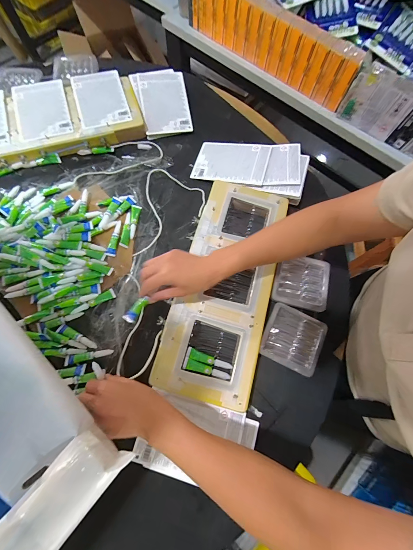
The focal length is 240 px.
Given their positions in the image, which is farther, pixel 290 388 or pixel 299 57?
pixel 299 57

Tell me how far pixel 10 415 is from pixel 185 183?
19.55 inches

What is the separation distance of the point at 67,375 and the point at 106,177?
1.397ft

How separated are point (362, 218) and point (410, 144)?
1.448ft

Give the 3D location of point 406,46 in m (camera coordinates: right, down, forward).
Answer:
(0.468, -0.535, 0.561)

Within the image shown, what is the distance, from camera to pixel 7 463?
241 millimetres

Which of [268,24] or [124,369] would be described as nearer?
[124,369]

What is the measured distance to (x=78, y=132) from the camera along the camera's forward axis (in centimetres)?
54.7

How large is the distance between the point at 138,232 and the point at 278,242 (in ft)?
0.974

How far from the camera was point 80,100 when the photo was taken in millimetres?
561

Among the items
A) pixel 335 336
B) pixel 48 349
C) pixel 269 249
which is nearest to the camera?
pixel 269 249

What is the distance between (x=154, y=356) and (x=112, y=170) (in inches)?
17.09

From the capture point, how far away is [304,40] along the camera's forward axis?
55.1cm

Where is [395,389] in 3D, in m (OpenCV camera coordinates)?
(0.203, 0.123, 0.258)

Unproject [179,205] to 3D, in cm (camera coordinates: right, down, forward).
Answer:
(-6.1, -15.8, 54.5)

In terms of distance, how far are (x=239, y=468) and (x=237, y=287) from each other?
272 millimetres

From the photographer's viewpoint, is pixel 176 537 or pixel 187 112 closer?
pixel 176 537

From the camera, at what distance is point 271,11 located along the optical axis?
0.586 meters

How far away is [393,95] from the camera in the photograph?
1.731ft

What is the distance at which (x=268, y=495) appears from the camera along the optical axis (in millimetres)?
265

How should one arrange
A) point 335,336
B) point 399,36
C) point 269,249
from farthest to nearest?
point 399,36
point 335,336
point 269,249

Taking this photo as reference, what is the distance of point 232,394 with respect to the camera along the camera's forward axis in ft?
1.299

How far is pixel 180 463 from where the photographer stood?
298mm
